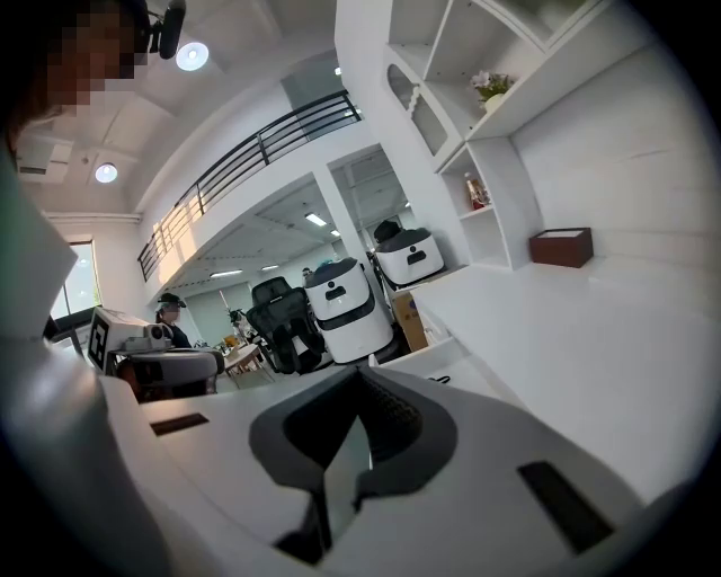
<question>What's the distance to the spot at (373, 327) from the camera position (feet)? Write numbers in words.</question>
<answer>five feet</answer>
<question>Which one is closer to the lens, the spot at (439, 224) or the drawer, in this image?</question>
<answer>the drawer</answer>
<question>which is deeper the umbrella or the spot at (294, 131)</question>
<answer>not in this picture</answer>
